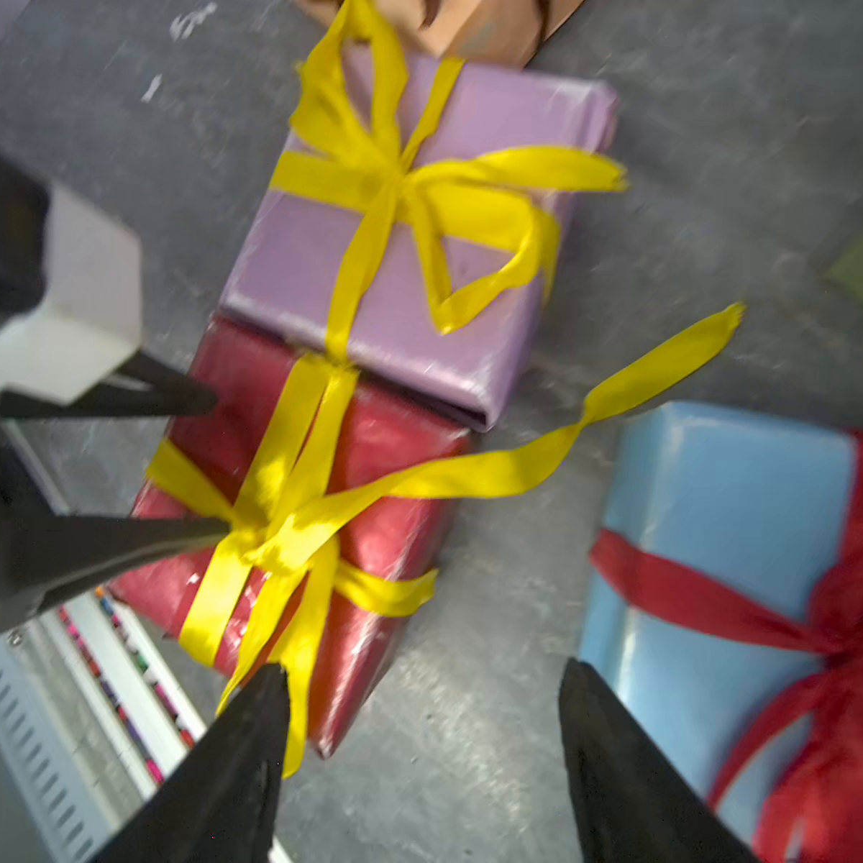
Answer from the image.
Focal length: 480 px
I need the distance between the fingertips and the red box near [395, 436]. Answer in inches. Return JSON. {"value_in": 4.5}
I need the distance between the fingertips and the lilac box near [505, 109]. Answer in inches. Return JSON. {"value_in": 8.1}
